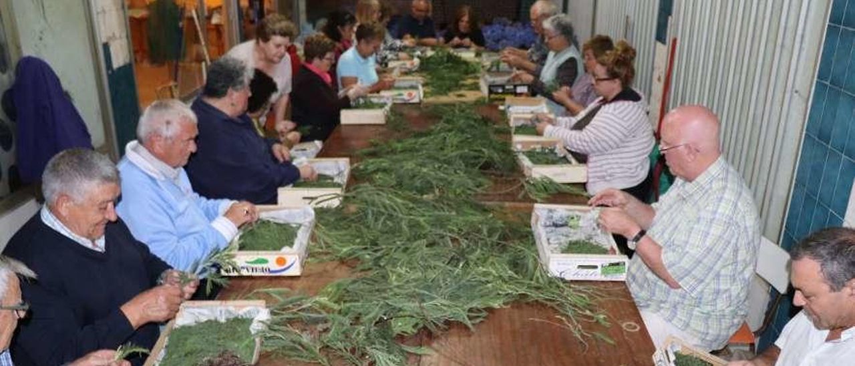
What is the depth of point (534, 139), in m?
4.42
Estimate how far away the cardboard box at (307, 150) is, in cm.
475.0
